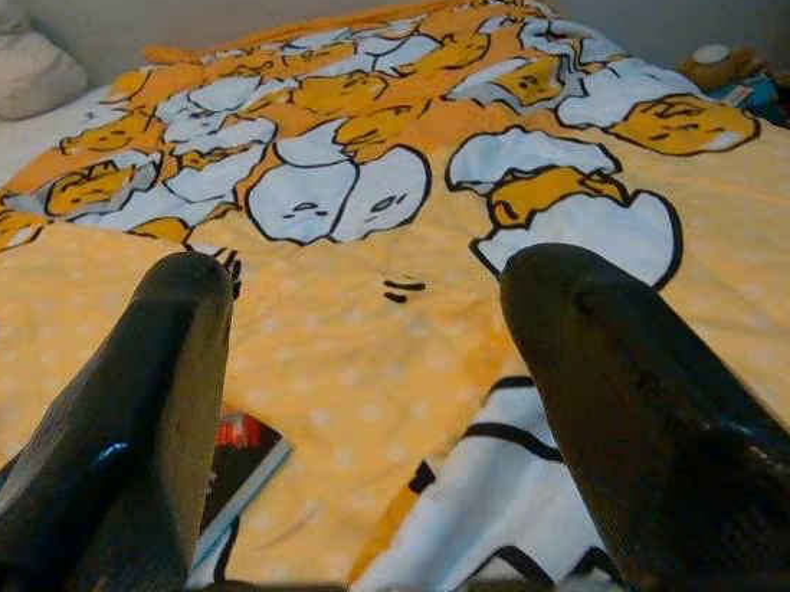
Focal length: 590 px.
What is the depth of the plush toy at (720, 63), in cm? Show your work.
Actual size: about 7.1 cm
Opposite edges: (715, 45), (727, 84)
Size in pixels = sqrt((727 - 715)^2 + (84 - 45)^2) = 41 px
Distance = focal length * actual size / size in pixels = 590 * 7.1 / 41 = 102.2 cm
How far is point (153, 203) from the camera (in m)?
0.624
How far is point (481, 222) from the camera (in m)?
0.442
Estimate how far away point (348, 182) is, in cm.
55.4
